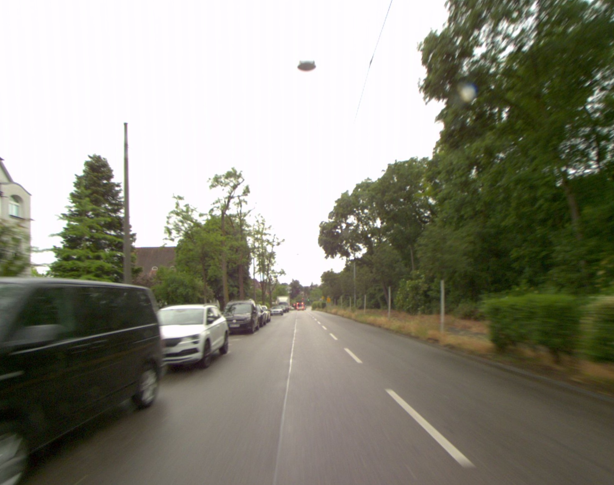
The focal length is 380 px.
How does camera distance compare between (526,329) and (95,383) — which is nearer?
(95,383)

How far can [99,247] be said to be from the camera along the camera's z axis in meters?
37.3

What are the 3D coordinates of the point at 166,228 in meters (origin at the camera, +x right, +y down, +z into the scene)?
(-7.84, -0.68, 21.42)

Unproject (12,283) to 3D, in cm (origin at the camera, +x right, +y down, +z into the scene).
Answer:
(-865, 123, 1088)

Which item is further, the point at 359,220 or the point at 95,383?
the point at 359,220

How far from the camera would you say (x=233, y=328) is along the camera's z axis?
18758mm

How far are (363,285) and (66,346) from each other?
29574mm

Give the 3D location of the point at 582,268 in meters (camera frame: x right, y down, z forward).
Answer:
(11.82, 1.18, 16.51)

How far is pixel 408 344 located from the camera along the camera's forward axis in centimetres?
1403

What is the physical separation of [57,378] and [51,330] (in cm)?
56

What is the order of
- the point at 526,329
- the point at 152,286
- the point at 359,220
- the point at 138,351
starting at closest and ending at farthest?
1. the point at 138,351
2. the point at 526,329
3. the point at 152,286
4. the point at 359,220

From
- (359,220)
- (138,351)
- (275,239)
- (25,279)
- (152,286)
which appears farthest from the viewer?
(275,239)

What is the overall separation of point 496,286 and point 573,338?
1913 cm

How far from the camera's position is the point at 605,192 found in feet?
61.4

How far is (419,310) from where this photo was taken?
3400cm

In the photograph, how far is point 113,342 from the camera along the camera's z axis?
15.6 ft

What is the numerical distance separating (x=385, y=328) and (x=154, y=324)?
1719 cm

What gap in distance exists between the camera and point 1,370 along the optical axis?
287cm

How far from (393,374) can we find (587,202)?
16367 mm

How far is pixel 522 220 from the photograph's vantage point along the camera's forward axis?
87.9ft

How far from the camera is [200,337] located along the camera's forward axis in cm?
892

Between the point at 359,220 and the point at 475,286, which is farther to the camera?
the point at 359,220

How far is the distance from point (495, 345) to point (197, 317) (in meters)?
8.12
